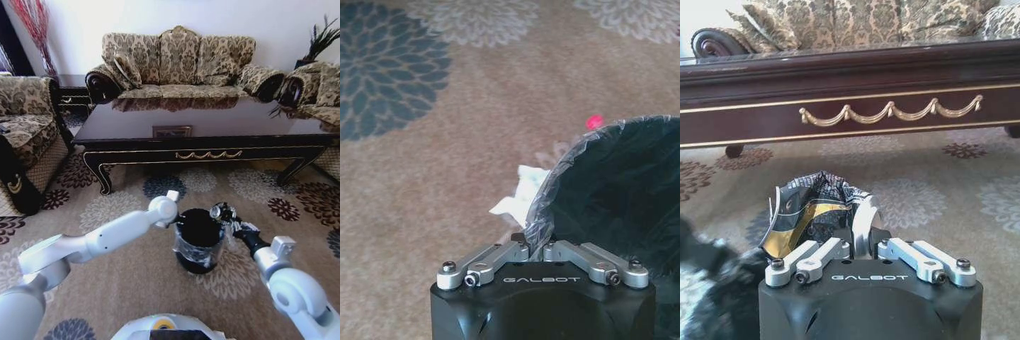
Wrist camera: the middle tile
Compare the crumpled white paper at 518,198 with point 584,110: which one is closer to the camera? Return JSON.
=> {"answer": "crumpled white paper at 518,198"}
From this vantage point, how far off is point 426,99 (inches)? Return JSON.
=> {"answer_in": 22.5}
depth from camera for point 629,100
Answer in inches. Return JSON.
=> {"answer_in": 25.7}
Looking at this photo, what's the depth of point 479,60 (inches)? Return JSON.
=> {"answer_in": 25.1}
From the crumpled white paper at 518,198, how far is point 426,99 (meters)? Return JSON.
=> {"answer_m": 0.279}
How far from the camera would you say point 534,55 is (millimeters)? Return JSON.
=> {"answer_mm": 669}
